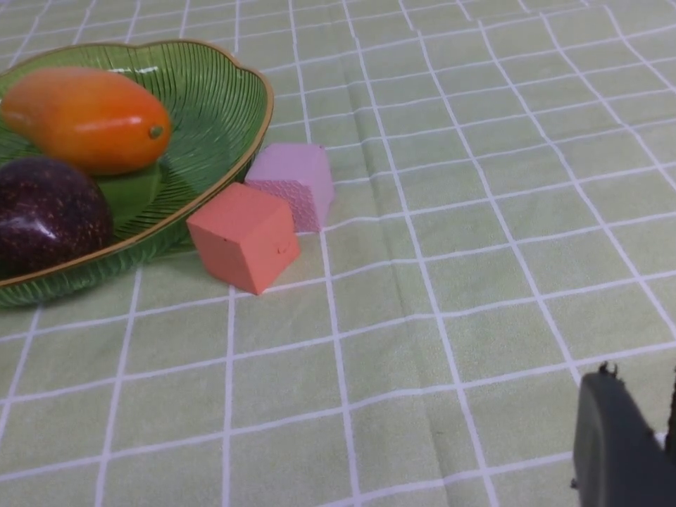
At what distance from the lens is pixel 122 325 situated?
31.9 centimetres

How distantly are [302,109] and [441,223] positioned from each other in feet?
0.529

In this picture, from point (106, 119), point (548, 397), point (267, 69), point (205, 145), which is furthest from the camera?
point (267, 69)

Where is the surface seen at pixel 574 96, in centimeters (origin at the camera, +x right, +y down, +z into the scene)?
(15.6, -10.4, 41.4)

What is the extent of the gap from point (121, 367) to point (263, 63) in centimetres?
29.6

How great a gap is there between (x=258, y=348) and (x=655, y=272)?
0.621 feet

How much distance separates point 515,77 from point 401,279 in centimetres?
21.1

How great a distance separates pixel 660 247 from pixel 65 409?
28.4cm

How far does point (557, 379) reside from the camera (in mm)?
257

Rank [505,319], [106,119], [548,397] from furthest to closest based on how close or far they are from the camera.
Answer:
[106,119] > [505,319] > [548,397]

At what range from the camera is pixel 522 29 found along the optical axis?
0.491 m

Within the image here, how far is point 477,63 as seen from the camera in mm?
464

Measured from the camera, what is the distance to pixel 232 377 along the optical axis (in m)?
0.284

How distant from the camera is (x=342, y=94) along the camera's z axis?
46.0 cm

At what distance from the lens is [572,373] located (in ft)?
0.845

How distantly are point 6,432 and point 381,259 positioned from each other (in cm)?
18.2

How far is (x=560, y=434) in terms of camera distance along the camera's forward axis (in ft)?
0.780

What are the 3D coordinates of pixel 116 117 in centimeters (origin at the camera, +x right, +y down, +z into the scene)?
(-12.4, -7.6, 37.6)

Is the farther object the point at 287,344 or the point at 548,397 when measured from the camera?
the point at 287,344

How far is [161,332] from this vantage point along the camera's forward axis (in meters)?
0.312

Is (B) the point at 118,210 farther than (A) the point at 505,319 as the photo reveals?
Yes

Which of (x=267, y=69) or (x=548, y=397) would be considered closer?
(x=548, y=397)

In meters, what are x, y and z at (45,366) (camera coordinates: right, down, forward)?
(-0.133, 0.052, 0.306)
